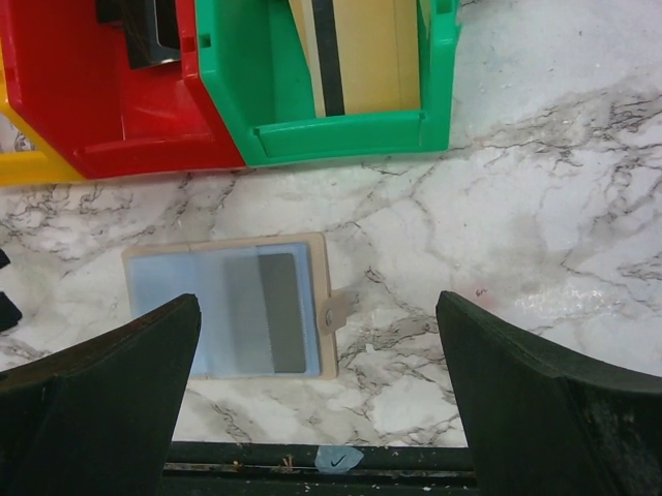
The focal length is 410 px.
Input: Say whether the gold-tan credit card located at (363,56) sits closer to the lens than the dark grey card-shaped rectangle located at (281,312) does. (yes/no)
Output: Yes.
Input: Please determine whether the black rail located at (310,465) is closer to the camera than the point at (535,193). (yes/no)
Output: No.
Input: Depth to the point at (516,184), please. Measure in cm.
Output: About 24.7 cm from the camera.
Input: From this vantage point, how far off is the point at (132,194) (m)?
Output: Somewhere near 0.307 m.
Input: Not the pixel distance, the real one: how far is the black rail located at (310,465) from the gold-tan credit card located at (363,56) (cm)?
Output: About 30.1 cm apart.
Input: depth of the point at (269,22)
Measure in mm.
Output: Looks like 264 mm.
